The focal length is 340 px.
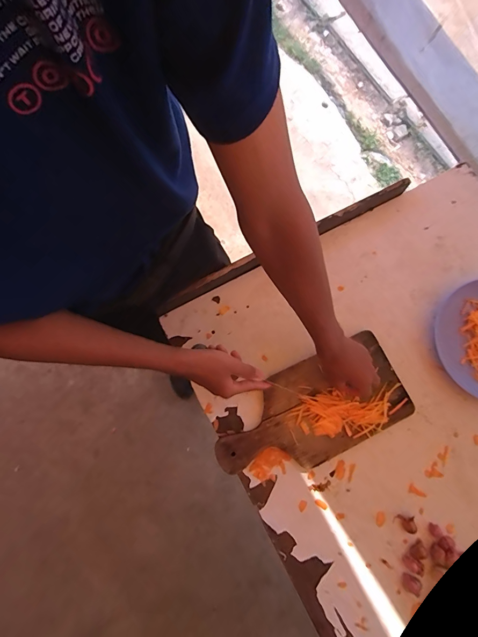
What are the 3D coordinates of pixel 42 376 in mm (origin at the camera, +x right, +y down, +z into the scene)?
(-984, 291, 1685)

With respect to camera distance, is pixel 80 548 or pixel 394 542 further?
pixel 80 548

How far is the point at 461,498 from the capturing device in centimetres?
58.2

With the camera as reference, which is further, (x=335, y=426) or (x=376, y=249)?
(x=376, y=249)

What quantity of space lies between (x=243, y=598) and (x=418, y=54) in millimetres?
1781

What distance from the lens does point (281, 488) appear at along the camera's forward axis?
0.578m

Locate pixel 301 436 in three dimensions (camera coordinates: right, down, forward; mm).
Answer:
(108, 206, 586)

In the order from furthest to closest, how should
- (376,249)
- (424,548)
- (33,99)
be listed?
(376,249), (424,548), (33,99)

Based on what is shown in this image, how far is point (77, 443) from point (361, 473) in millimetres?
1127

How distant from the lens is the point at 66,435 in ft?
4.296

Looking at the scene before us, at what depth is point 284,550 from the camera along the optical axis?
556 mm

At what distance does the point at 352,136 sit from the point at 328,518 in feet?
5.666

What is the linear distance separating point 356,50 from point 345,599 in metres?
2.389

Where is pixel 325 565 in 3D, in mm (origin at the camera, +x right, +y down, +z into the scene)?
(143, 406, 554)

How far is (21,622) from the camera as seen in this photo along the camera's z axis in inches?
48.80

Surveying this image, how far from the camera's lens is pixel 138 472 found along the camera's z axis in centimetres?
128.1

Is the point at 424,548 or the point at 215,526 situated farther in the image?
the point at 215,526

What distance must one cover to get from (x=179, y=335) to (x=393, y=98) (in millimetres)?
1979

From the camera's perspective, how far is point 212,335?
2.077 feet

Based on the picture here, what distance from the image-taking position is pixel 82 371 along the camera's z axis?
1573mm

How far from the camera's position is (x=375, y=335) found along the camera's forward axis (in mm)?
627

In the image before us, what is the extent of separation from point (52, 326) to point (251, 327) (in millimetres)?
348

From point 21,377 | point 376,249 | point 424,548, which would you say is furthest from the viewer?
point 21,377
